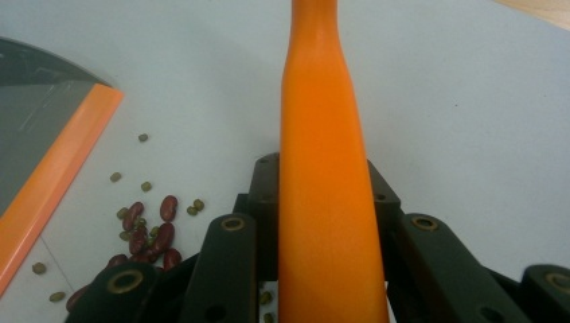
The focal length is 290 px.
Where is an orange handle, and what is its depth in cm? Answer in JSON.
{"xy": [331, 273], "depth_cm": 6.5}
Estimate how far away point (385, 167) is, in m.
0.148
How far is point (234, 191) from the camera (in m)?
0.145
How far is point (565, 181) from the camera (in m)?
0.140
